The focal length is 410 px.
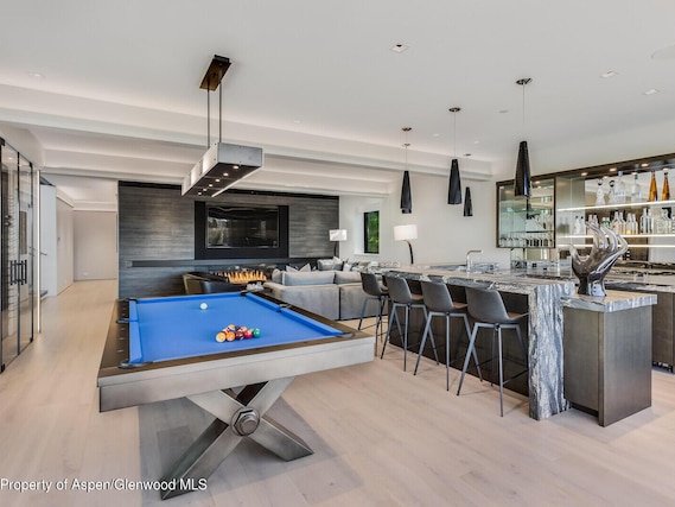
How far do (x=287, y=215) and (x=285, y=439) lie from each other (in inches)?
358

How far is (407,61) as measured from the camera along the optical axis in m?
3.58

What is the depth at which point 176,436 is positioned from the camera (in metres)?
2.90

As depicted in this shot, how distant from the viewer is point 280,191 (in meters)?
11.0

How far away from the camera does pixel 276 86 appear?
415cm

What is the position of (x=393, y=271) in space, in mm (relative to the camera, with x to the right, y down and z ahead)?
(691, 220, 5057)

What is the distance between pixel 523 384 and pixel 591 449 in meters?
0.97

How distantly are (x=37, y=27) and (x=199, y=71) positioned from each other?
1.23 metres

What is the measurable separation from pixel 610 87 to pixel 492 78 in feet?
4.25

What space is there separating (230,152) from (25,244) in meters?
3.74

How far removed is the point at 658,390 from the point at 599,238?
1.67 meters

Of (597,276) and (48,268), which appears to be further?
(48,268)

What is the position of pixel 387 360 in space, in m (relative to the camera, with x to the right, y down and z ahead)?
(0.58, 1.25, 4.75)

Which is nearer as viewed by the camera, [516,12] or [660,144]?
[516,12]

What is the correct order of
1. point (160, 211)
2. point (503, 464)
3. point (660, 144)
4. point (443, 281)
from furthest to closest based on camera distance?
1. point (160, 211)
2. point (660, 144)
3. point (443, 281)
4. point (503, 464)

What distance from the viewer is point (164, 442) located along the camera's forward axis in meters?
2.82

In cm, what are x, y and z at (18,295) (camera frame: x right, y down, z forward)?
(-383, 50, 483)

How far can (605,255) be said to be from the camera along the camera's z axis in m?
3.30

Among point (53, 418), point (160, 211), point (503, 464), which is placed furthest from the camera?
point (160, 211)

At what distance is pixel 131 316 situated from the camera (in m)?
3.04

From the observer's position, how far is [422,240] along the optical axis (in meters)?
9.71

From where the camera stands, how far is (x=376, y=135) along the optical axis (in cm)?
615

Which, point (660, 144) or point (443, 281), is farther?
point (660, 144)
